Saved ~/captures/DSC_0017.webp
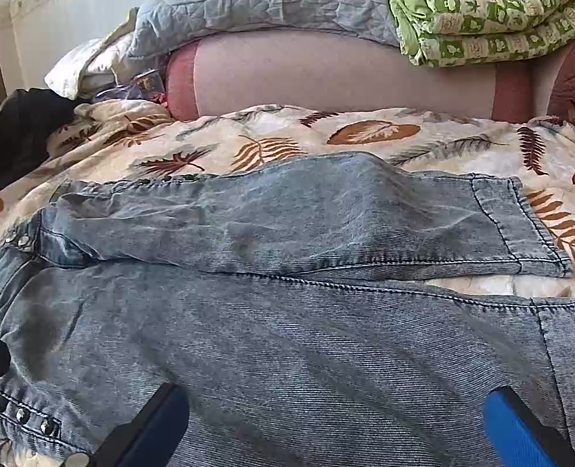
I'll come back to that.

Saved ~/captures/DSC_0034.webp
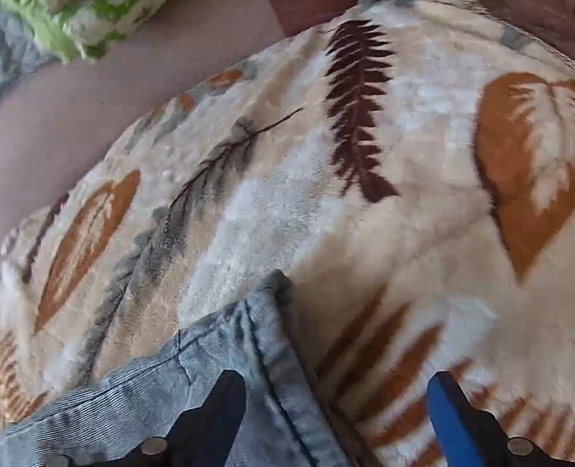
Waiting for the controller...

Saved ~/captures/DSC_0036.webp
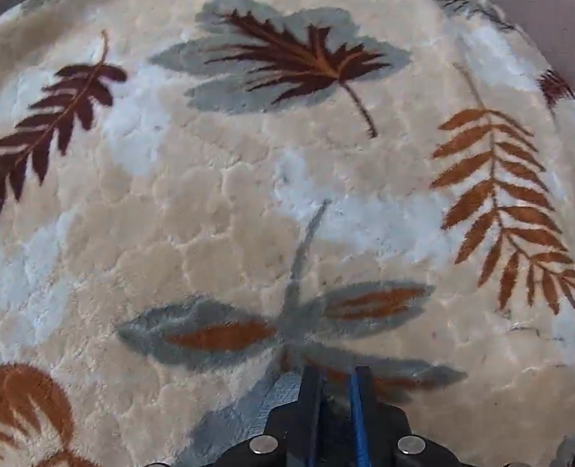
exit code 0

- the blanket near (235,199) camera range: 17.2 centimetres.
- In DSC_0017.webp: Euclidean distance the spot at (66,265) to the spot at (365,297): 30.4 centimetres.
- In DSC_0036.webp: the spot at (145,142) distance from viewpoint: 17.5 centimetres.
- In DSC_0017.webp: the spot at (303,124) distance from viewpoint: 57.8 centimetres.
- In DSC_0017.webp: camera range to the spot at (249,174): 43.0 centimetres.
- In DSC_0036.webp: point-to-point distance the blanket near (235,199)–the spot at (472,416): 16.9 centimetres.
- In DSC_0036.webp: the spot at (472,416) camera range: 15.2 centimetres.
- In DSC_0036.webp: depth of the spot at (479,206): 19.5 centimetres.
